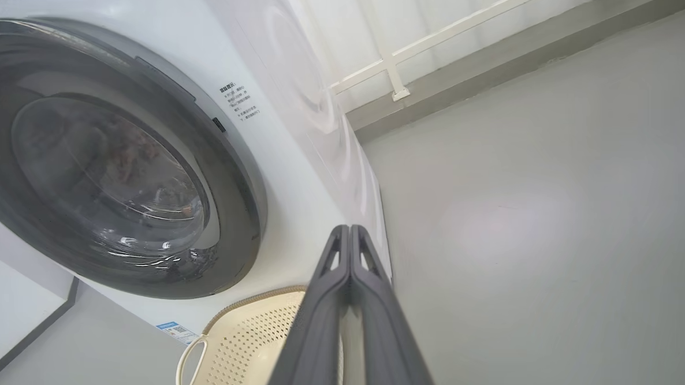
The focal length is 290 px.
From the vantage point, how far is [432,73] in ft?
4.317

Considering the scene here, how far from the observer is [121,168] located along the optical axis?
433mm

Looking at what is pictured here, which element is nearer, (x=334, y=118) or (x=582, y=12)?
(x=334, y=118)

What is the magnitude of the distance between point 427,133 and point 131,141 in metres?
0.935

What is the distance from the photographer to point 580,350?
1.279 feet

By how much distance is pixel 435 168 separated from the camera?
892mm

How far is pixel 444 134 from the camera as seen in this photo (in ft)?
3.350

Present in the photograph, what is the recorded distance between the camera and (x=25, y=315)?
4.513 feet

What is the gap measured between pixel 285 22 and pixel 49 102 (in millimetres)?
407

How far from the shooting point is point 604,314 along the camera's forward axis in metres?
0.410

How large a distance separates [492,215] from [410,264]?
0.222m

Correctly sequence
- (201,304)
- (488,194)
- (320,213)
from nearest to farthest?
(320,213)
(201,304)
(488,194)

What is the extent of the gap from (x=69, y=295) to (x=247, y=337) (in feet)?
5.112

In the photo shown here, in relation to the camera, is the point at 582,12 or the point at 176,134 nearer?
the point at 176,134

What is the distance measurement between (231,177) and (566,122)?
0.880 metres

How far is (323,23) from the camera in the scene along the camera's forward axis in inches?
45.89

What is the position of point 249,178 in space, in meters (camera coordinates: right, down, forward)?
(-0.129, -0.020, 0.387)

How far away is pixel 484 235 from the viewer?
2.038ft

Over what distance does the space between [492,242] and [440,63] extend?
97.9 cm

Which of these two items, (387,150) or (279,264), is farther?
(387,150)

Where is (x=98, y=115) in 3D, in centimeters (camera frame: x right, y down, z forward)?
(-32.1, -10.1, 36.5)

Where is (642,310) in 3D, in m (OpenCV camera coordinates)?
(0.444, 0.173, 0.390)

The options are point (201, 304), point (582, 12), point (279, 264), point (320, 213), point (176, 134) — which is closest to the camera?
point (176, 134)
